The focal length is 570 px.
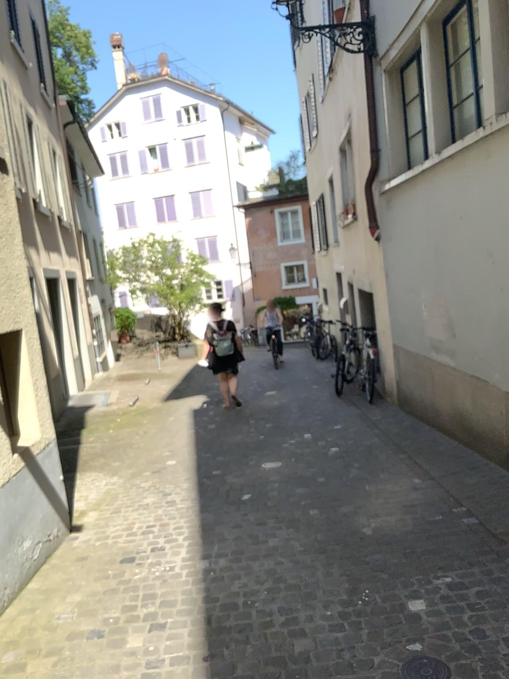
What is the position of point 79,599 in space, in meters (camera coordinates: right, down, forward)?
(-0.95, 1.42, 3.09)

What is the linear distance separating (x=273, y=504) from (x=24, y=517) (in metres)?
1.74

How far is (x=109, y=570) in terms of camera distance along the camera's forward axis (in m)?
3.41

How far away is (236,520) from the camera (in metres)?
4.00

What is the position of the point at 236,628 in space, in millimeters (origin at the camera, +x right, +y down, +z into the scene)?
(-91, 1360, 2664)

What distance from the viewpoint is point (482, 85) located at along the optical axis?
13.4 feet

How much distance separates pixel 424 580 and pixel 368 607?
37cm

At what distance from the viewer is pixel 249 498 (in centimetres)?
443

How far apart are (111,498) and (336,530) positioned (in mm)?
2063

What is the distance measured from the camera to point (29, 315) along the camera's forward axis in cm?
391

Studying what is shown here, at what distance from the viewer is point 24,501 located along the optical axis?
3479 mm

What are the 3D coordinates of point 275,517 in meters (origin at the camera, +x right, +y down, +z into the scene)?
(0.14, 1.25, 3.97)

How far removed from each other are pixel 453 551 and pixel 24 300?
122 inches

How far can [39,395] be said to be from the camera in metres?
4.12

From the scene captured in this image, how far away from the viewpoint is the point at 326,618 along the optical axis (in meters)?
2.67

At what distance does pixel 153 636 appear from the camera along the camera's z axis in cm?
267

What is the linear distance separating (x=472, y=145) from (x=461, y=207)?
464mm
